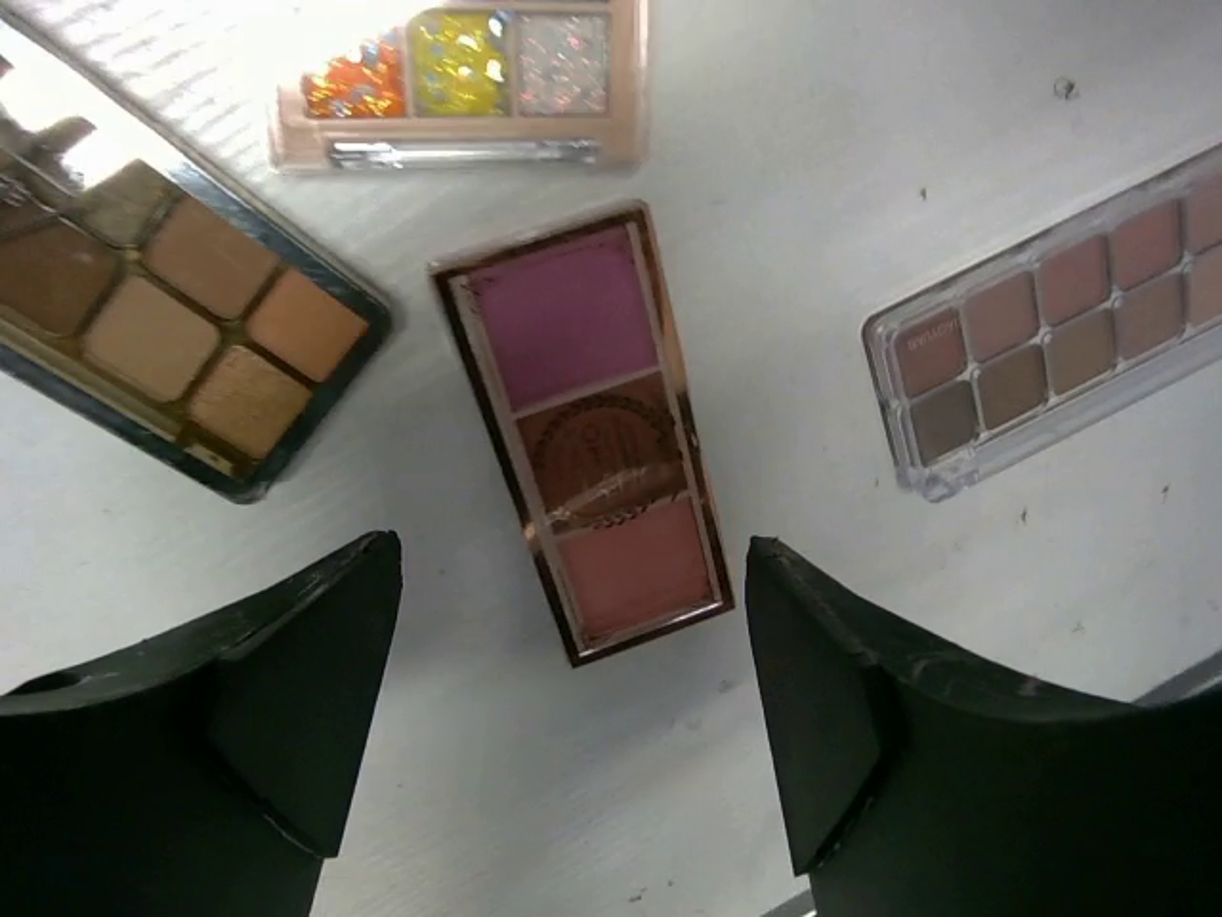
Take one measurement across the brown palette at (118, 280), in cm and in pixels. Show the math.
Physical size ≈ 5.1 cm
Edge pixels: (39, 387), (201, 172)
Size in the image = √((201 - 39)² + (387 - 172)²) = 269 px
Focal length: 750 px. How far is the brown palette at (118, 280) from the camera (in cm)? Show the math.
Depth = focal length · physical size / size in the image = 750 · 5.1 / 269 = 14.2 cm
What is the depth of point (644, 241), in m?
0.157
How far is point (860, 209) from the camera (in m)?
0.170
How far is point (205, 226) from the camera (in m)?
0.136
